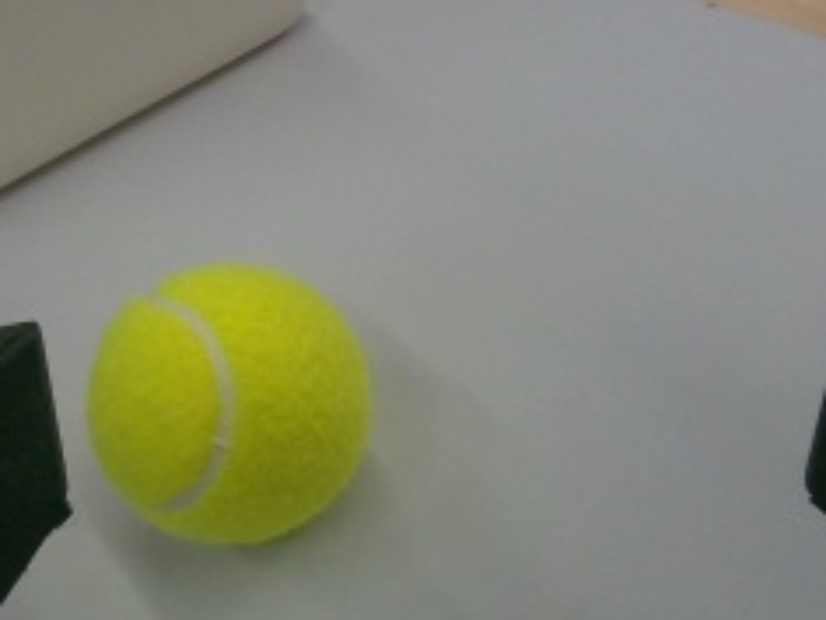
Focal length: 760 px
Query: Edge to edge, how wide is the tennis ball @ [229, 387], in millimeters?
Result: Roughly 61mm.
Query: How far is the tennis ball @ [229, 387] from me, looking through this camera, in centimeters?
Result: 15.3cm, roughly.
